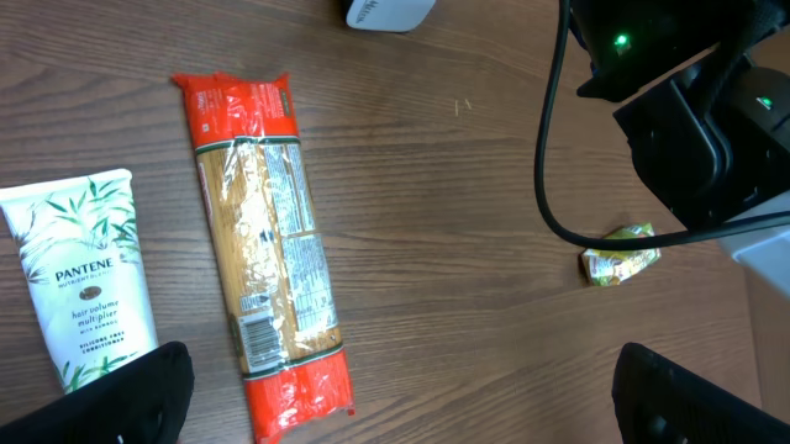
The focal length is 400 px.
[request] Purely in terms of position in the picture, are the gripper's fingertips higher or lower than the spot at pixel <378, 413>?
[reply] higher
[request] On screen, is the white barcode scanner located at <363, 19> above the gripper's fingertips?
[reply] yes
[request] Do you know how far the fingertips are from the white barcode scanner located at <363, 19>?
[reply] 15 in
